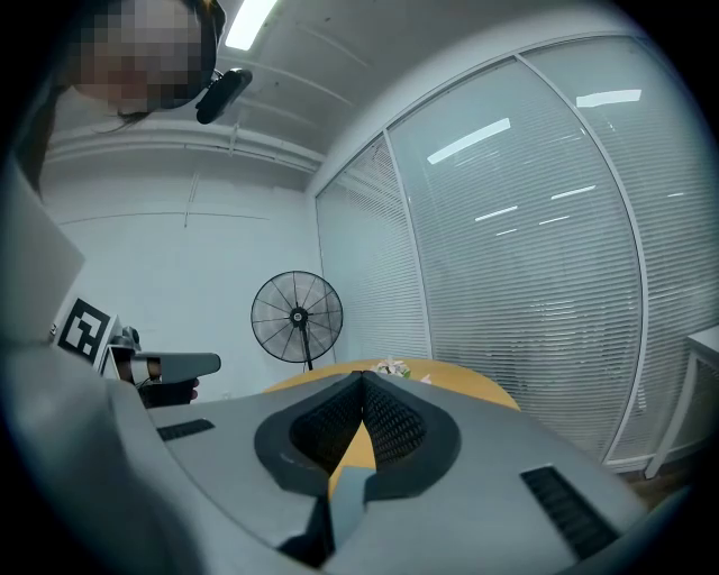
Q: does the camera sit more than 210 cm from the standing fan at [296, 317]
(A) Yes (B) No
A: B
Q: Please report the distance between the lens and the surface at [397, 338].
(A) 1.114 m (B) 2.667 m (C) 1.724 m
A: A
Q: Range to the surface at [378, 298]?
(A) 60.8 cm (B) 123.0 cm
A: B
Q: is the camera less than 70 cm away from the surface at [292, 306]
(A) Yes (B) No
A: B
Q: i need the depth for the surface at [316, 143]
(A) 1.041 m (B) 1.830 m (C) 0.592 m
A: B
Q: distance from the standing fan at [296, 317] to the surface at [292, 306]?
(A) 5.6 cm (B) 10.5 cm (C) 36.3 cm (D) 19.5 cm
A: B
